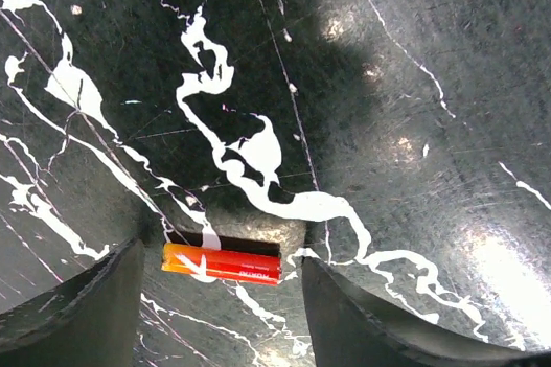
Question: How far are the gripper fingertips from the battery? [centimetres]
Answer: 0.4 cm

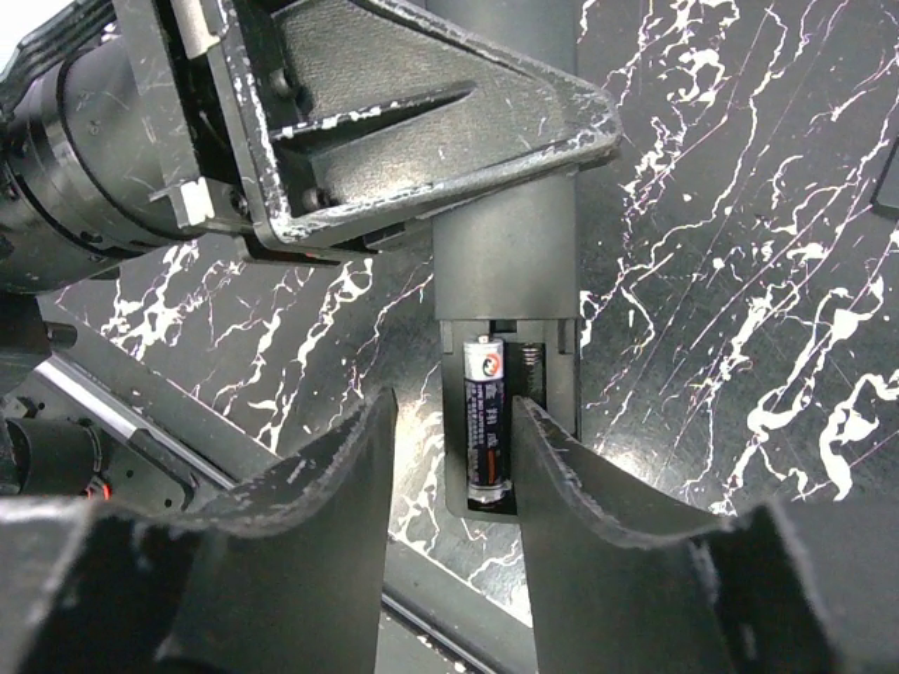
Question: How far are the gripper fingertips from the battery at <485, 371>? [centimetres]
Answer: 2.0 cm

